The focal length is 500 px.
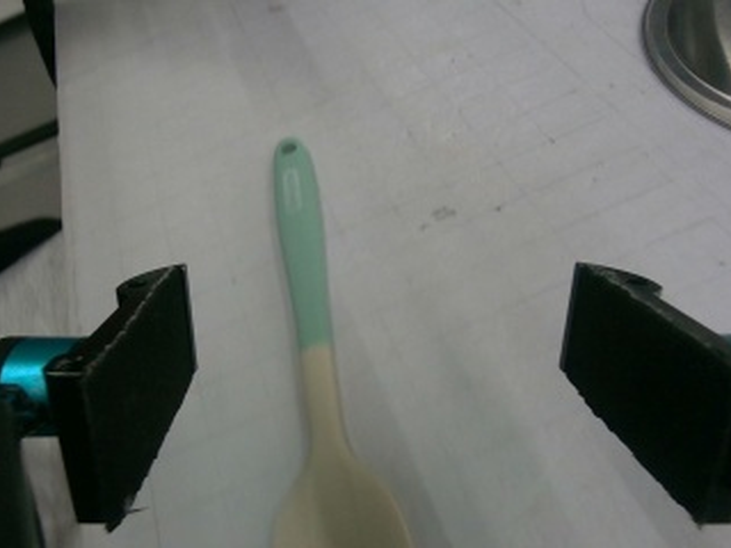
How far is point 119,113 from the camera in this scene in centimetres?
27.3

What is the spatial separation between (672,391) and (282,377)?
0.127 m

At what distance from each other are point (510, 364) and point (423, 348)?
28mm

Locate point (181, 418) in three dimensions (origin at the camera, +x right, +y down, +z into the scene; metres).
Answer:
(-0.066, 0.052, 0.174)

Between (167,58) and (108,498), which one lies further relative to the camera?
(167,58)

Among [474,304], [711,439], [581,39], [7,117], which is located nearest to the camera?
[711,439]

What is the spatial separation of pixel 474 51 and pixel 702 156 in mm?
111

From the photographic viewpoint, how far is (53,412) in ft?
0.210

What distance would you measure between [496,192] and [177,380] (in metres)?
0.149

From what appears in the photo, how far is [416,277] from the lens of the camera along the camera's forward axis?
187 millimetres

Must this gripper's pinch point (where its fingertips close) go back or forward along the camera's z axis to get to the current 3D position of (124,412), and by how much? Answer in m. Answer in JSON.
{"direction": "back", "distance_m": 0.040}

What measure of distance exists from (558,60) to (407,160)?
87 mm

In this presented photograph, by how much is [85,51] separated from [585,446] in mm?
360

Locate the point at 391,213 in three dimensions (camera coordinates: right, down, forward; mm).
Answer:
(10, -25, 205)

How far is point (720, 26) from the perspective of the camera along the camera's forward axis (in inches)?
8.75

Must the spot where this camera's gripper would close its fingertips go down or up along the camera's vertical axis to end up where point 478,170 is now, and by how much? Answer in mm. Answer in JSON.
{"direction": "up", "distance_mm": 49}

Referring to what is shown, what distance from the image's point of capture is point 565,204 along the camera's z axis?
193 millimetres

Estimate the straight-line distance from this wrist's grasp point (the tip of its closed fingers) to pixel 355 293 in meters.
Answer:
0.075

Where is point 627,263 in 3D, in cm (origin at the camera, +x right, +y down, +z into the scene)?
(8.9, -0.4, 17.6)

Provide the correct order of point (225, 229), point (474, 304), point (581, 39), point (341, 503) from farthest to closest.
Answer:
point (581, 39) → point (225, 229) → point (474, 304) → point (341, 503)

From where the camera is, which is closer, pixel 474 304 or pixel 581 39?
pixel 474 304

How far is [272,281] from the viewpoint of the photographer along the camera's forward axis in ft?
0.648

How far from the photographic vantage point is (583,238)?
18.5cm

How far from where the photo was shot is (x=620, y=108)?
213 millimetres

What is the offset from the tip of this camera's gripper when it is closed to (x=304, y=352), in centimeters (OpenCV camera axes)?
(-2.2, 2.2, 6.4)

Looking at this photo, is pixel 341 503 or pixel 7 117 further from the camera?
pixel 7 117

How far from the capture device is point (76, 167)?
0.256 m
